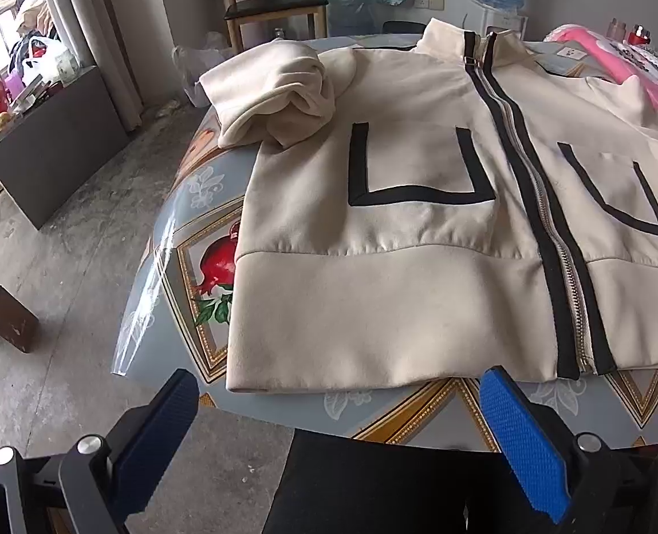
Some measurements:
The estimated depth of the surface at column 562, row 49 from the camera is 51.6 cm.
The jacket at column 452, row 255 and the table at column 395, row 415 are 10.5 cm apart.
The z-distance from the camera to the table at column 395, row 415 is 18.6 cm.
